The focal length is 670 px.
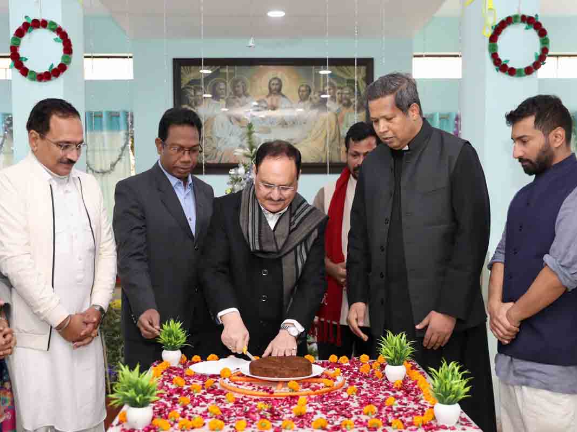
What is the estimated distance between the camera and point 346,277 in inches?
112

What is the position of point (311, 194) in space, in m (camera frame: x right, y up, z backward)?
(0.15, 0.14, -4.49)

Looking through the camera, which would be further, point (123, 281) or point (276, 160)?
point (123, 281)

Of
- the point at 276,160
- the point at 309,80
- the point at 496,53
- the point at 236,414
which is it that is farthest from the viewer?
the point at 309,80

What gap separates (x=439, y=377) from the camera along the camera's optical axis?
174 centimetres

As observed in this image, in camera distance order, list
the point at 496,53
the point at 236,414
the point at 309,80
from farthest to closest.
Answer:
1. the point at 309,80
2. the point at 496,53
3. the point at 236,414

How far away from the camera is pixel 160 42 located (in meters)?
4.43

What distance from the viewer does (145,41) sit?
4.45 metres

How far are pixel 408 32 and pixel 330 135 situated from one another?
3.01 ft

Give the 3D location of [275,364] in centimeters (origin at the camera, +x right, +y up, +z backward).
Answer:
(-4, -45, -203)

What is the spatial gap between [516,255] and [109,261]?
1602 mm

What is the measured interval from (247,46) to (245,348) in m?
2.81

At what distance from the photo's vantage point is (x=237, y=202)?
2.59m

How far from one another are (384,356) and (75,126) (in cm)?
146

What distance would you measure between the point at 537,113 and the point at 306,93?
244 cm

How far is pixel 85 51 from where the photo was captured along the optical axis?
443 cm

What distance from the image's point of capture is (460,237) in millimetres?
2431

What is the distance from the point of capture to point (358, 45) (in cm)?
459

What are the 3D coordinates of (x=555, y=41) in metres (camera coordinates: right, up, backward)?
(2.05, 1.34, -5.10)

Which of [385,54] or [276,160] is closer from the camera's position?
[276,160]

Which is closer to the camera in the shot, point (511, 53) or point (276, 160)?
point (276, 160)

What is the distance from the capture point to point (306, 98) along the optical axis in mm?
4594

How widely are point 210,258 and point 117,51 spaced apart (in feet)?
7.96
